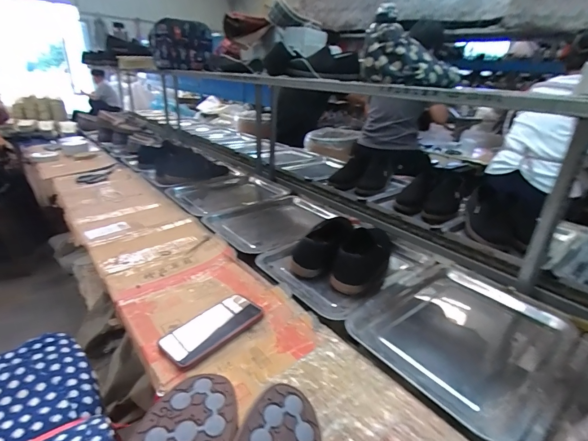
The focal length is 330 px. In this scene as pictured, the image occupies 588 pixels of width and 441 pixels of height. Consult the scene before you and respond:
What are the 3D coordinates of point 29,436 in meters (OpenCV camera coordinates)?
(-0.391, 0.319, 0.493)

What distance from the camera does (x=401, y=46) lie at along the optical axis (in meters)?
0.821

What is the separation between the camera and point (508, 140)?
1687mm

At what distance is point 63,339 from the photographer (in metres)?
0.626

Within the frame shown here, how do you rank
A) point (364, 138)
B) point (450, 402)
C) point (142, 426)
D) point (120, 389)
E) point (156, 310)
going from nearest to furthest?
1. point (142, 426)
2. point (450, 402)
3. point (156, 310)
4. point (120, 389)
5. point (364, 138)

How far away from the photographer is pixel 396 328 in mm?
594

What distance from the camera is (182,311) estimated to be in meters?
0.607

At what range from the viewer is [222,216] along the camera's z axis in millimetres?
1010

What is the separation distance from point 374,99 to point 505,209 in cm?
146.2

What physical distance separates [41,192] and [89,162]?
1.889 ft

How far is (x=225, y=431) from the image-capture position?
1.106ft

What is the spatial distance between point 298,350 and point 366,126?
2005mm

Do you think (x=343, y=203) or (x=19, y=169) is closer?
(x=343, y=203)

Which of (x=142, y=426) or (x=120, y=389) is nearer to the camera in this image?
(x=142, y=426)

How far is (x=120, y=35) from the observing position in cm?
213.2

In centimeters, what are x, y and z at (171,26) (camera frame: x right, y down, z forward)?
(-55.8, -88.1, 151.2)

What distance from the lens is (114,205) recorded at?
107.7 centimetres

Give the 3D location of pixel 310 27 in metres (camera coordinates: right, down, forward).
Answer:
(0.067, -0.790, 1.362)

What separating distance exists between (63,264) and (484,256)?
2.085 m

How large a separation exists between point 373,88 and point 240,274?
450 mm

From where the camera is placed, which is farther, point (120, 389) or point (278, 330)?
point (120, 389)

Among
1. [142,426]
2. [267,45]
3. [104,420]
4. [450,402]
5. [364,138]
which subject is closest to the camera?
[142,426]

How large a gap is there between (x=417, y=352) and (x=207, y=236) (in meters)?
0.558
